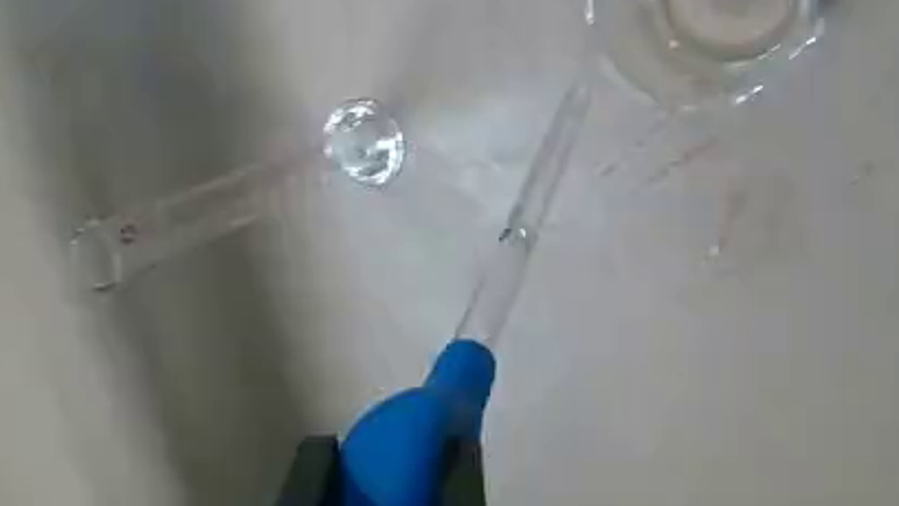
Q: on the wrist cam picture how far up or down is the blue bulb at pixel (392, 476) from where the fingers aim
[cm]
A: You need 0.7 centimeters up.
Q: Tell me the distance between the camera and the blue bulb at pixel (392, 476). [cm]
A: Maybe 14.1 centimeters.
